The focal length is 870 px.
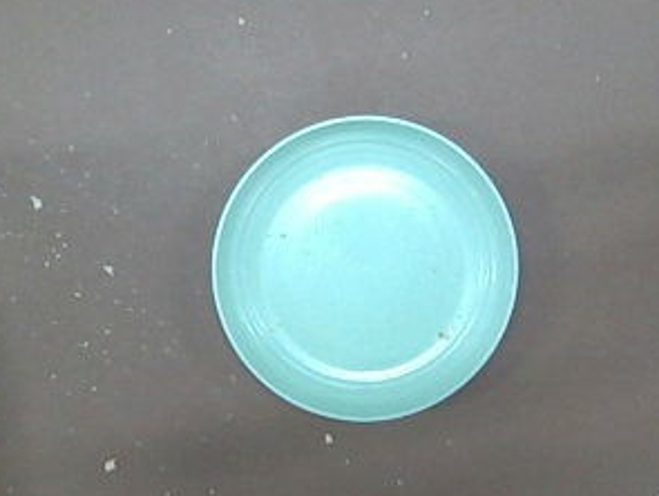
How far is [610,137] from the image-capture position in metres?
0.584

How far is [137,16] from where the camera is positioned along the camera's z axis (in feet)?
1.895

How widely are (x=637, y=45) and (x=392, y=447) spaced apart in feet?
1.041

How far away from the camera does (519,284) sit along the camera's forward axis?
0.588m

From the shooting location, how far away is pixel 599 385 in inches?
23.29

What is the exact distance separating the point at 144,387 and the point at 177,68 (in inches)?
8.50

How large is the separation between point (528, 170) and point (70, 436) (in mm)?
361

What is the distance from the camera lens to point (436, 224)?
1.895ft

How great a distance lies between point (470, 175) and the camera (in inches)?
22.22

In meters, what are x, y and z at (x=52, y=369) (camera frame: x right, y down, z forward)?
(-0.189, 0.083, 0.588)

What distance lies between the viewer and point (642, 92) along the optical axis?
1.911ft

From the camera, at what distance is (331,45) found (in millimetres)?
580

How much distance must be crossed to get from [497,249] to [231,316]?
0.590 feet

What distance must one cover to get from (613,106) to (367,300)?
210mm

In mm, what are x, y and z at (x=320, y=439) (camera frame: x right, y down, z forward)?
(-6, 132, 592)

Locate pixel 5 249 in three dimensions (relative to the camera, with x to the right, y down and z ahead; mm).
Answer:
(-218, 1, 584)

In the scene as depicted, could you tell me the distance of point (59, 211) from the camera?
583 millimetres

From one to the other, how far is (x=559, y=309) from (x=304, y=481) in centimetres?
21.1
